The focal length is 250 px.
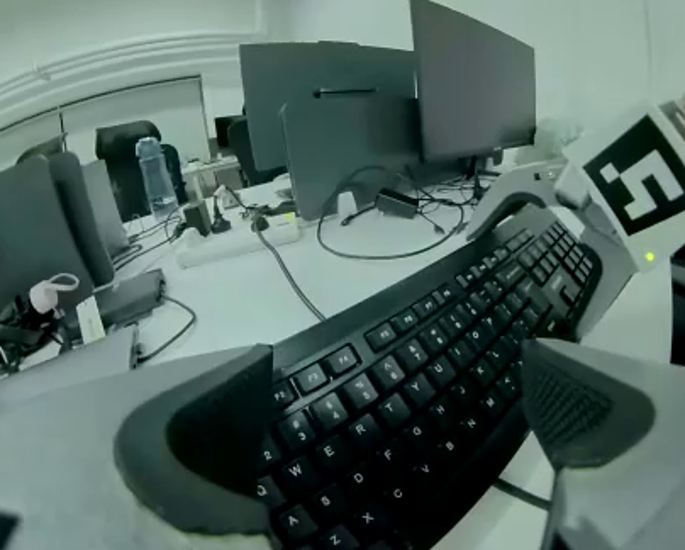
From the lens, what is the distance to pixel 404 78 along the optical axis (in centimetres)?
64.1

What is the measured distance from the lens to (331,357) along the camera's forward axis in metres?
0.141

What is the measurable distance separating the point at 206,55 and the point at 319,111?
302.1 centimetres

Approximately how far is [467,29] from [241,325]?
0.740m

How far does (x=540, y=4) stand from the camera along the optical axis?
0.483m

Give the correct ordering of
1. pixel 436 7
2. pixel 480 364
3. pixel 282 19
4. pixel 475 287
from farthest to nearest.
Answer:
pixel 282 19 → pixel 436 7 → pixel 475 287 → pixel 480 364

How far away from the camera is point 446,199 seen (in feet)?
1.777

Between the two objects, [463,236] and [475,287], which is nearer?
[475,287]

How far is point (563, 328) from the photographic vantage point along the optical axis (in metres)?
0.172

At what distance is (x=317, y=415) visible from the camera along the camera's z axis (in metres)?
0.125

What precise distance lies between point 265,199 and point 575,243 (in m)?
0.804

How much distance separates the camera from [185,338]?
30.6 centimetres

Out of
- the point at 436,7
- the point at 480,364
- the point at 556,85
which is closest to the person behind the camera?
the point at 480,364

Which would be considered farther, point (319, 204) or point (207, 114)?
point (207, 114)

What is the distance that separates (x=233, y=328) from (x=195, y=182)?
267.7 cm

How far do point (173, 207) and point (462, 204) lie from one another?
0.862m

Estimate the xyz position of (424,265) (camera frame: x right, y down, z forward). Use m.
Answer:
(0.116, -0.011, 0.354)

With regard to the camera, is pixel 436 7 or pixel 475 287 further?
pixel 436 7

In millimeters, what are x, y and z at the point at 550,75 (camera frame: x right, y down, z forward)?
(837, -816, 627)

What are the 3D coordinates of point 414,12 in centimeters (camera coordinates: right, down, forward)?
(11.1, -50.3, 32.3)

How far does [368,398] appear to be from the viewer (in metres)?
0.131

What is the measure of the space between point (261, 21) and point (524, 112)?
3004 millimetres

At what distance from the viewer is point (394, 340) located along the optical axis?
150mm
